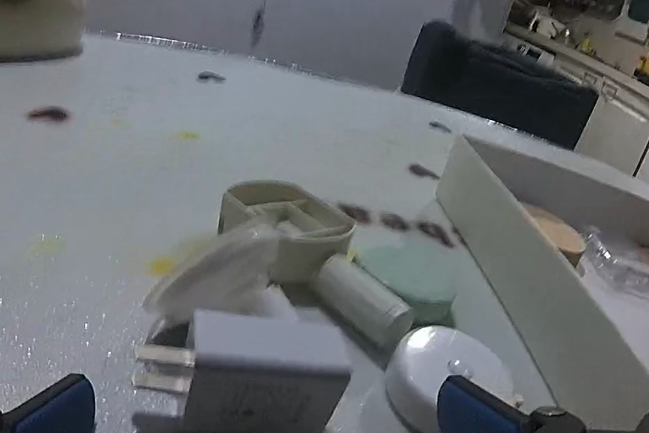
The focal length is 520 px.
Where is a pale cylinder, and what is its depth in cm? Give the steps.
Pixel: (361, 302)
Endpoints: (346, 321), (378, 281)
Size in the image = √((378 − 346)² + (321 − 281)²) = 51 px
Actual size ≈ 2.1 cm
Distance from the camera = focal length × actual size ÷ size in the image = 520 × 2.1 ÷ 51 = 21.4 cm
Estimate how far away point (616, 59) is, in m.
2.35
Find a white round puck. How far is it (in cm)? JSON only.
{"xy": [435, 362], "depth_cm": 18.7}
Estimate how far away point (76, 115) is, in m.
0.34
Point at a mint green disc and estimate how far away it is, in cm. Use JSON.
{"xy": [412, 275], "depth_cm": 23.7}
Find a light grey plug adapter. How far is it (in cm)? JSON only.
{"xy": [265, 382], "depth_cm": 14.4}
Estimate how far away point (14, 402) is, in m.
0.15
